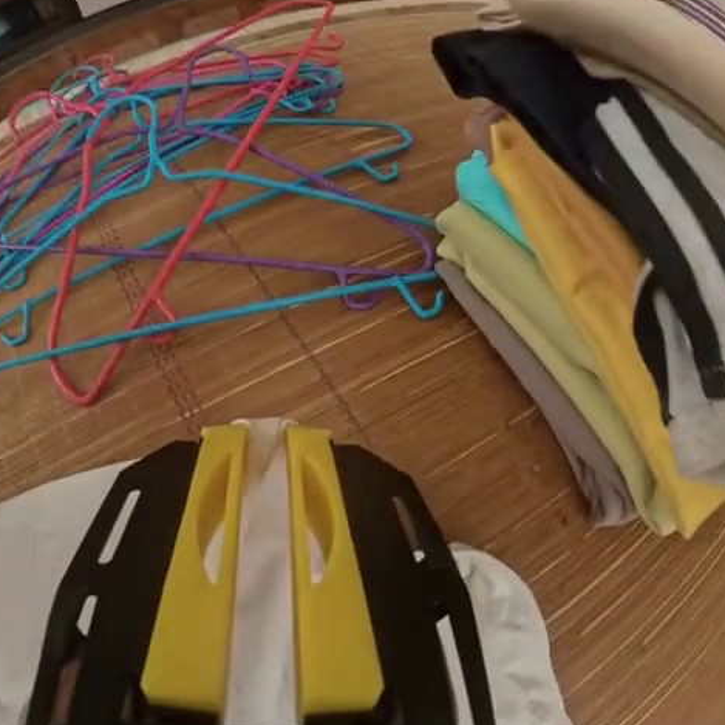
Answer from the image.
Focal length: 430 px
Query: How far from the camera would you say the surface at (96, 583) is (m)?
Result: That's 0.059 m.
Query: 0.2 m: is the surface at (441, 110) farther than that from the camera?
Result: Yes.
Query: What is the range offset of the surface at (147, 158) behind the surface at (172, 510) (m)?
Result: Roughly 0.284 m farther from the camera.
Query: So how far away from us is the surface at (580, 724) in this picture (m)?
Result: I'd estimate 0.214 m.
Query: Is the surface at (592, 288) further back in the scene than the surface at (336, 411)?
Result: No.
